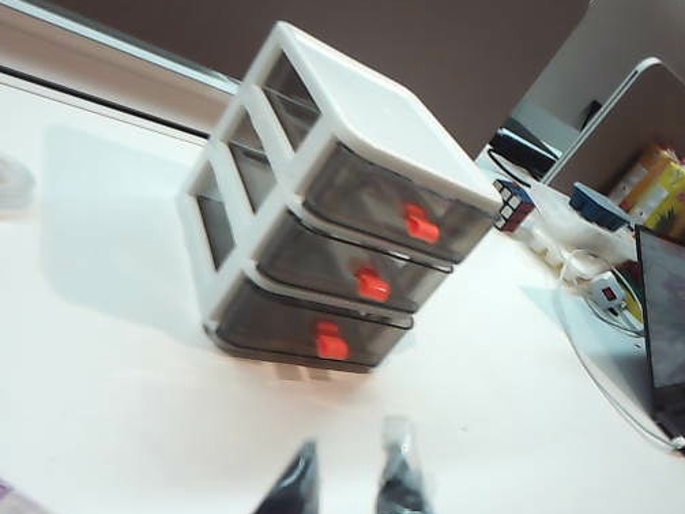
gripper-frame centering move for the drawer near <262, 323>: 3 inches to the left and 6 inches down.
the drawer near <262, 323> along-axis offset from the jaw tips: 9 inches.
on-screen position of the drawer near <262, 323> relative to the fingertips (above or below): Above.
